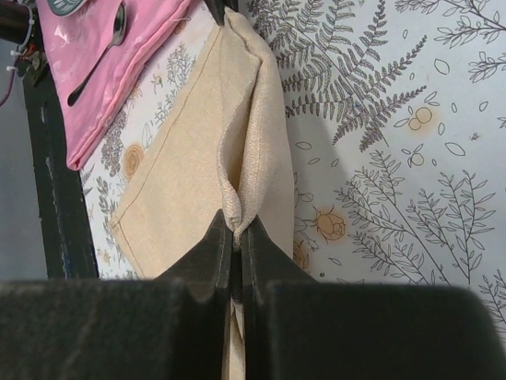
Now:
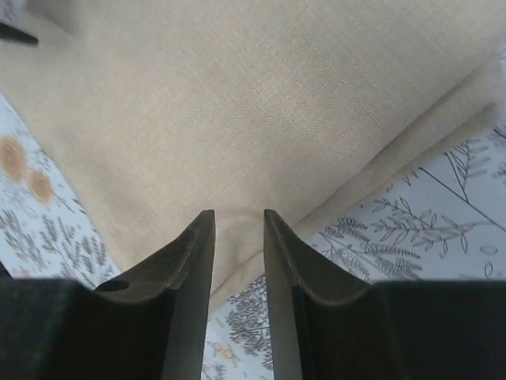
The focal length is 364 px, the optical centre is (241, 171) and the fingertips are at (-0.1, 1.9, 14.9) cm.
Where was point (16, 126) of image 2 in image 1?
[147, 141]
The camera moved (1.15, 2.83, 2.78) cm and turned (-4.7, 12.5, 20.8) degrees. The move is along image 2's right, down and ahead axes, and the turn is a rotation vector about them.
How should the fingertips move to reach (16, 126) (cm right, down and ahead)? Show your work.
Match in image 1: (147, 141)
Lens distortion: small
Without the rotation = (147, 141) rotated by (4.7, -12.5, -20.8) degrees = (46, 161)
Disparity in y = 161 − 126 = 35 px
Pixels from centre = 161 − 171 = -10 px
Depth = (focal length × move down − pixels from centre × move ahead) / disparity = (364 × 2.83 − (-10) × 2.78) / 35 = (1030.12 − (-27.8)) / 35 = 1057.92 / 35 = 30.2 cm
Right of the camera ≈ -19.0 cm
Down from the camera ≈ -3.8 cm
Offset = (right, down, depth) − fingertips = (-19.0, -3.8, 30.2) − (-0.1, 1.9, 14.9) = (-18.9, -5.7, 15.3) cm
Is that point where the fingertips would close? no
